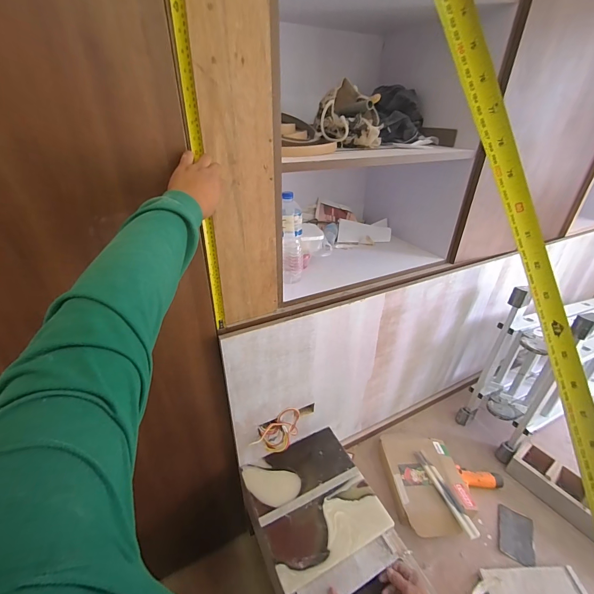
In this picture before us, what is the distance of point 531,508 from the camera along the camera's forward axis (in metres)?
1.059

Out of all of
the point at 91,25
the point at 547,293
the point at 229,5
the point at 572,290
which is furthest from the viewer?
the point at 572,290

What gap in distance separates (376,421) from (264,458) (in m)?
0.496

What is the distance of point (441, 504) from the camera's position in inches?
40.46

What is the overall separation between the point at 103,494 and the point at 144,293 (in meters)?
0.184

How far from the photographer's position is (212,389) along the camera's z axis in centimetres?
84.8

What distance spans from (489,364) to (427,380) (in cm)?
25.2

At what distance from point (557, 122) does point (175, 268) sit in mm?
1258

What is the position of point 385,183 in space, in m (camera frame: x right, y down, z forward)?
(0.374, -0.480, 1.310)

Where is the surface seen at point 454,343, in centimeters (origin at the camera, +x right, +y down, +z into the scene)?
(68.4, 20.1, 134.7)

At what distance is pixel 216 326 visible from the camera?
0.771m

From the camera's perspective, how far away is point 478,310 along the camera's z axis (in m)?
1.283

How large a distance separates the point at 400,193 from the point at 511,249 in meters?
0.489

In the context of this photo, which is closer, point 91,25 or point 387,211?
point 91,25

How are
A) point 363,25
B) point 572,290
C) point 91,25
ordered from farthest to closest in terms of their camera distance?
point 572,290
point 363,25
point 91,25

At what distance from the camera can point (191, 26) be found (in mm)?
497

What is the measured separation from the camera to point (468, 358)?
1.461 m

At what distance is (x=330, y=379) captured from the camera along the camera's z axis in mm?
1028

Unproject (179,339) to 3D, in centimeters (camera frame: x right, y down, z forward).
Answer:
(-27.4, 10.0, 72.0)

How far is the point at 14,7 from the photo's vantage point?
394mm

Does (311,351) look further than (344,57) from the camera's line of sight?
No

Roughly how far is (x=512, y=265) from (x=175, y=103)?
1239mm
